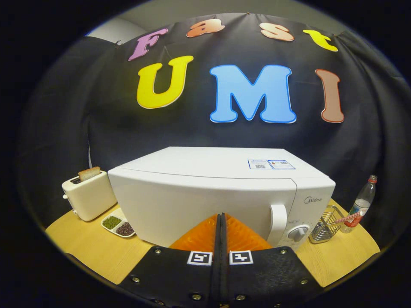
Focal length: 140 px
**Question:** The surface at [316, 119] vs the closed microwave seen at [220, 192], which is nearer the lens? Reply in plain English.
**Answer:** Out of the surface at [316, 119] and the closed microwave seen at [220, 192], closest to the camera is the closed microwave seen at [220, 192].

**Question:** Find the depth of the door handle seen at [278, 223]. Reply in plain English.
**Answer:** The depth at the door handle seen at [278, 223] is 0.137 m.

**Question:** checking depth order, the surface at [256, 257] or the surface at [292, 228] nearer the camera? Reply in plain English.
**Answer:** Of the two, the surface at [256, 257] and the surface at [292, 228], the one nearest the camera is the surface at [256, 257].

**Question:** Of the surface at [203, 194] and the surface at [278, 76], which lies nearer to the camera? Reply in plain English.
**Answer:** Between the surface at [278, 76] and the surface at [203, 194], the nearer to the camera turns out to be the surface at [203, 194].

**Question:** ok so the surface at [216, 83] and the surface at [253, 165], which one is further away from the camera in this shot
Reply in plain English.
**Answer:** Out of the surface at [216, 83] and the surface at [253, 165], the one further from the camera is the surface at [216, 83].

